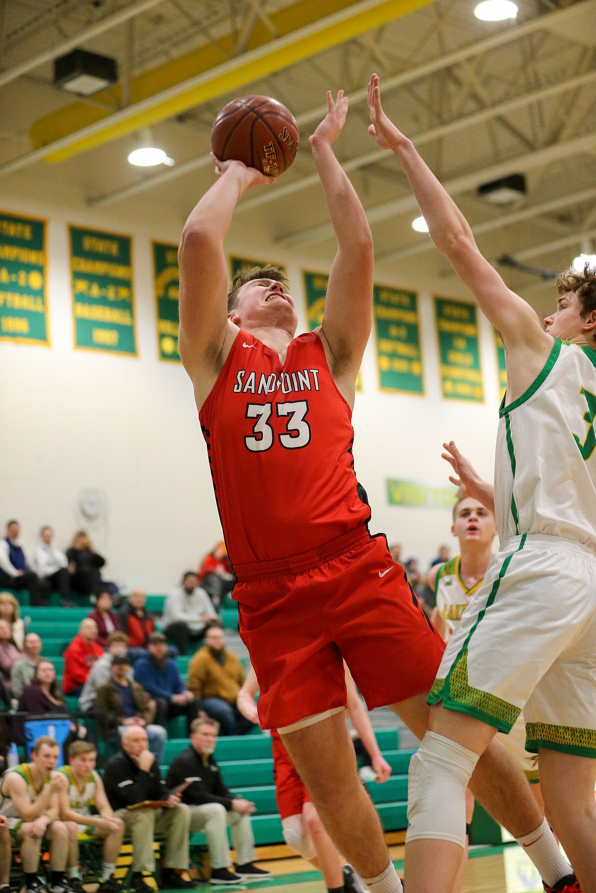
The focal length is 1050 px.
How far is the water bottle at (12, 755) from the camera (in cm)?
955.5
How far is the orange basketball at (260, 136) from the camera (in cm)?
393.4
